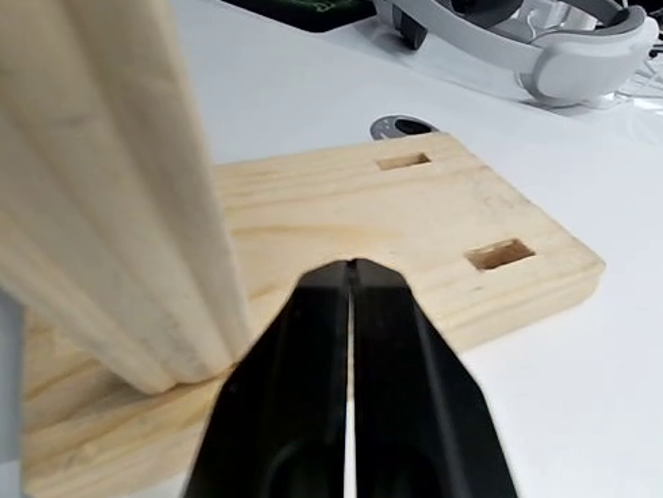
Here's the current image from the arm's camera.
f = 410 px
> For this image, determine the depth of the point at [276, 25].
485 mm
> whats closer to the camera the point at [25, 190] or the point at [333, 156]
the point at [25, 190]
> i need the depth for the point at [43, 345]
139 mm
